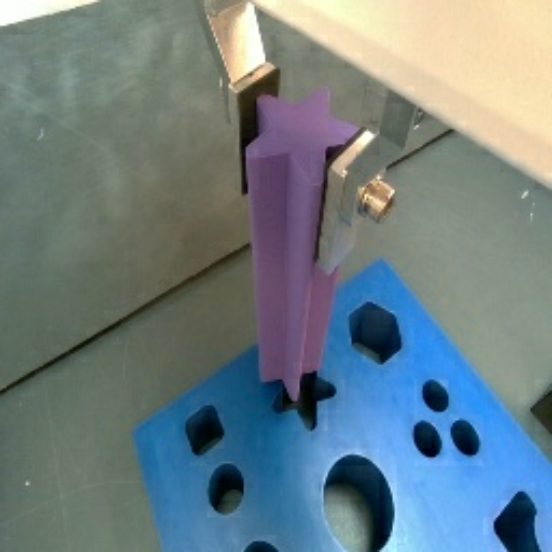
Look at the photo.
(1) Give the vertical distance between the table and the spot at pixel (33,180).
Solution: It's 93 millimetres up.
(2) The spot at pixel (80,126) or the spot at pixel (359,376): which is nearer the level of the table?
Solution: It's the spot at pixel (359,376).
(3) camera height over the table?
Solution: It's 276 millimetres up.
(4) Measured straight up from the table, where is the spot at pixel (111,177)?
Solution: Its height is 80 millimetres.
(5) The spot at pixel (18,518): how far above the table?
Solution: It's 0 millimetres up.
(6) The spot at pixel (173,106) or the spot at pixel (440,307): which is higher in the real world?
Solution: The spot at pixel (173,106) is higher.
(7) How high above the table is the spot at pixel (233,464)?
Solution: Its height is 49 millimetres.
